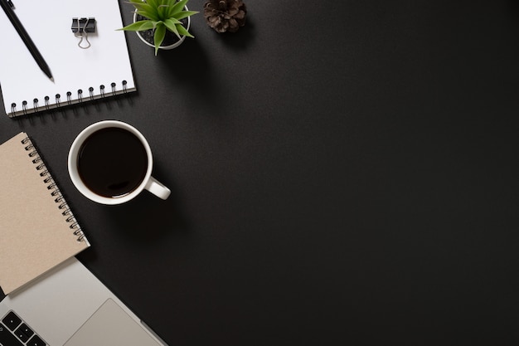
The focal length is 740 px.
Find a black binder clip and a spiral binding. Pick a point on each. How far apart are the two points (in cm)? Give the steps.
Black binder clip: at (83, 30), depth ~ 84.4 cm
Spiral binding: at (68, 99), depth ~ 84.9 cm
Offset in the image plane ~ 8.0 cm
Depth offset = 84.9 - 84.4 = 0.5 cm
Total distance = sqrt(offset in the image plane**2 + depth offset**2) = sqrt(8.0**2 + 0.5**2) = 8.0 cm
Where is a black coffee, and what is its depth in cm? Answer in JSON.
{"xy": [112, 162], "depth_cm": 83.0}
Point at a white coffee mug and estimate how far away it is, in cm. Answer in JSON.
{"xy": [134, 192], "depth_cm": 81.2}
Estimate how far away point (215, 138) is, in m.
0.866
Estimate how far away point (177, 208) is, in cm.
86.4
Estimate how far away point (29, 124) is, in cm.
85.6
